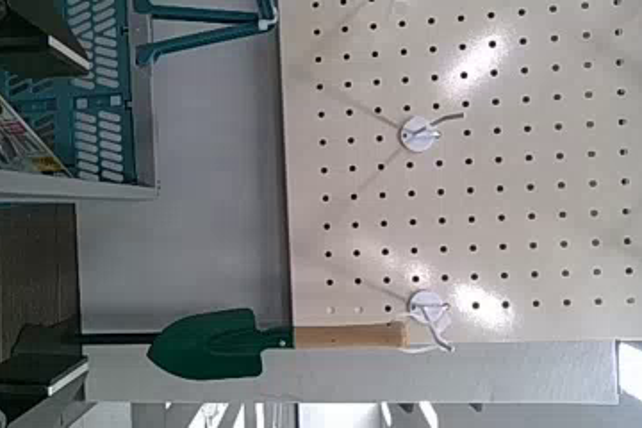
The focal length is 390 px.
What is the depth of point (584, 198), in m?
0.375
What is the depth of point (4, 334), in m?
0.353
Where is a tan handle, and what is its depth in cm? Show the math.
Location: (373, 334)
Edges: (294, 336), (407, 334)
Apparent size = √((407 - 294)² + (336 - 334)²) = 113 px
Actual size ≈ 8.7 cm
Distance from the camera = focal length × actual size / apparent size = 390 × 8.7 / 113 = 30.0 cm
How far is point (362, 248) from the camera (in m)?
0.396
